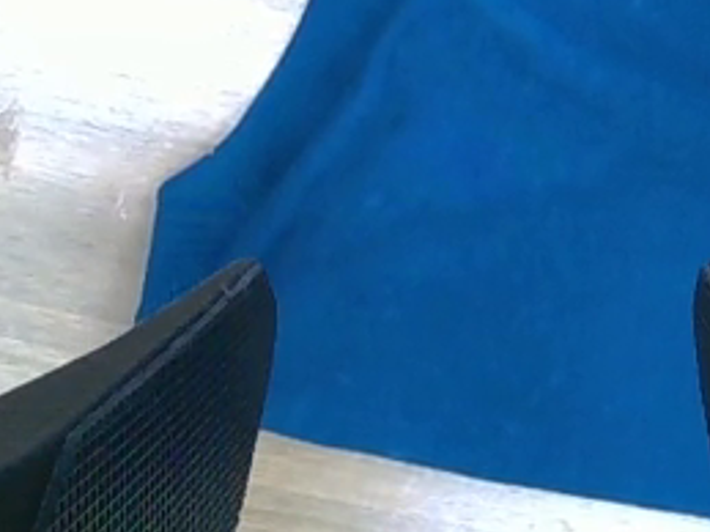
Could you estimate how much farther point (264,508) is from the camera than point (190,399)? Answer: about 12.4 cm
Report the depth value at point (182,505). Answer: about 11.7 cm
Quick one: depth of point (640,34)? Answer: about 23.7 cm
